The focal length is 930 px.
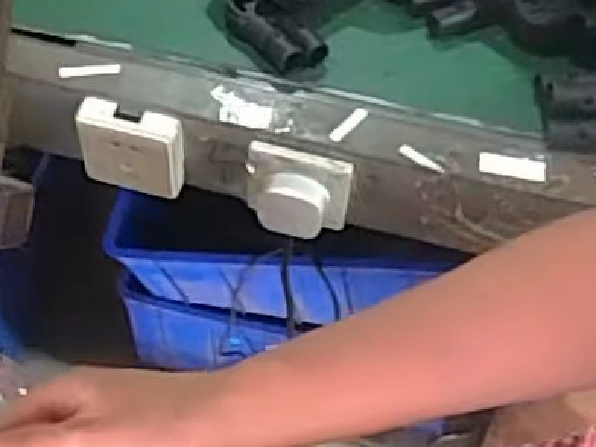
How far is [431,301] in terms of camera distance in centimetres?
40.8

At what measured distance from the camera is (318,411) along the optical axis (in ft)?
1.320

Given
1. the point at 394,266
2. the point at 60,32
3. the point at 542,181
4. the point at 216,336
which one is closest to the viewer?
the point at 542,181

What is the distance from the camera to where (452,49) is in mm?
815

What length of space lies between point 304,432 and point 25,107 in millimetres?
469

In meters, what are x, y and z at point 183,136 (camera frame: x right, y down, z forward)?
(-0.093, -0.071, 0.745)

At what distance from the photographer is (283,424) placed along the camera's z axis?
1.311 feet

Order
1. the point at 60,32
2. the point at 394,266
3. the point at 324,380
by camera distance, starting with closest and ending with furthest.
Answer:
1. the point at 324,380
2. the point at 60,32
3. the point at 394,266

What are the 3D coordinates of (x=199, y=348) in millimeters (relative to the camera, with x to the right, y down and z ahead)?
(-144, 184, 1359)

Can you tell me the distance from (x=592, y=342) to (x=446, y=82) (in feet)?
1.394

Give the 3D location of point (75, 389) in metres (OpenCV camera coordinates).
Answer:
(-0.098, 0.073, 0.407)

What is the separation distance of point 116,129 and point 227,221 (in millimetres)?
387

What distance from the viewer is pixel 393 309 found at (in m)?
0.411

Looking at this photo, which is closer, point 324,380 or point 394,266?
point 324,380

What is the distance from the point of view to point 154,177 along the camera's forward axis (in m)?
0.775

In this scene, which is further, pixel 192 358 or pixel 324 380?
pixel 192 358

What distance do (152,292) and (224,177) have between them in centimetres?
49.5

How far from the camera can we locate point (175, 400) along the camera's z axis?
1.291ft

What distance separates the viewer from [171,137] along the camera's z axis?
0.736 metres

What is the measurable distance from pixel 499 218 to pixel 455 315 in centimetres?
35.0

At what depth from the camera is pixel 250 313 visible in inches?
48.91

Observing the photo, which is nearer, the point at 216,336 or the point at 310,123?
the point at 310,123

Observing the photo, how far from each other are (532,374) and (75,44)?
52.4 centimetres
